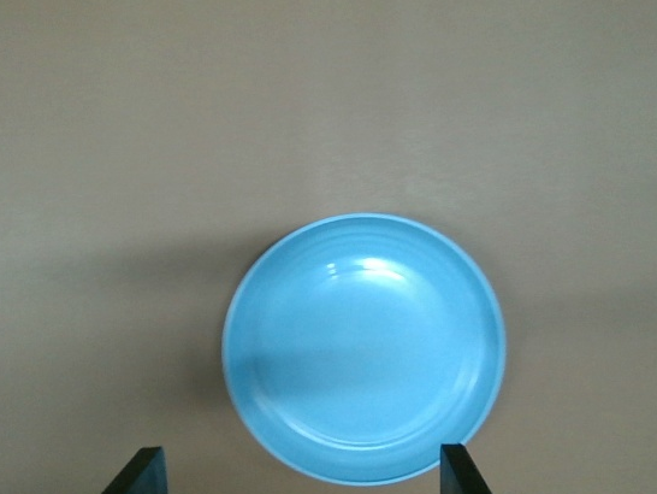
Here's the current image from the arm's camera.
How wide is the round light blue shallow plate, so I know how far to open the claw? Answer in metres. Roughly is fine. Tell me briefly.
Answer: Somewhere near 0.20 m.
